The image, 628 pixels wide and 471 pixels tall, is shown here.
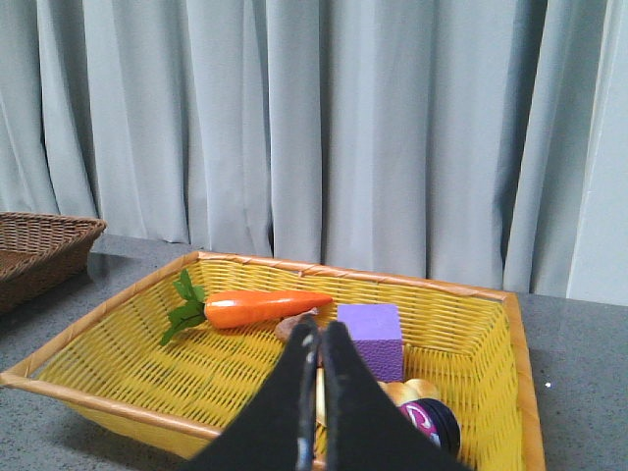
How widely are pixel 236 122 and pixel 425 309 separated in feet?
1.264

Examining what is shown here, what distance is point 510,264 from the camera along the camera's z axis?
0.659 m

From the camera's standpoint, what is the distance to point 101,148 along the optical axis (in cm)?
81.1

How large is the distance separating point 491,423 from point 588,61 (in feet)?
1.472

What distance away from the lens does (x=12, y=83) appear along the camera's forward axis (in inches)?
32.11

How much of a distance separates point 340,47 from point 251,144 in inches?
7.32

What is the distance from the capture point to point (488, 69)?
1.973ft

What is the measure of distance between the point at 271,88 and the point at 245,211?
189 mm

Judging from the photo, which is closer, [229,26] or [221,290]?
[221,290]

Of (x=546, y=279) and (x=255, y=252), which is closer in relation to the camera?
(x=546, y=279)

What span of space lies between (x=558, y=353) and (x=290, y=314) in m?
0.294

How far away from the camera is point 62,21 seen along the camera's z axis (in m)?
0.769

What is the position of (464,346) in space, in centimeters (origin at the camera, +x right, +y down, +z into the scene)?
(15.1, 12.5, 49.7)

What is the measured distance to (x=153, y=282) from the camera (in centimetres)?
53.4

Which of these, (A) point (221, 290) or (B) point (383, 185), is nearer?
(A) point (221, 290)

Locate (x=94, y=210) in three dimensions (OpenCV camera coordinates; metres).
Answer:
(-0.400, -0.027, 0.867)

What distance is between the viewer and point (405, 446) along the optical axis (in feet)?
0.216

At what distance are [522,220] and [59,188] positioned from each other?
76.8 cm

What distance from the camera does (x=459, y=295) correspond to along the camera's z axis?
0.502 meters

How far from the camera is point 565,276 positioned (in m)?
0.654

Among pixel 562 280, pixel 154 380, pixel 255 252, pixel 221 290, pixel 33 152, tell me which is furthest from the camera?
pixel 33 152

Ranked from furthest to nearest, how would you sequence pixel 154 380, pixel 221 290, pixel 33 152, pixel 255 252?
pixel 33 152 → pixel 255 252 → pixel 221 290 → pixel 154 380

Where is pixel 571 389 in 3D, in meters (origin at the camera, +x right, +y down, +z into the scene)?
(0.245, 0.158, 0.468)
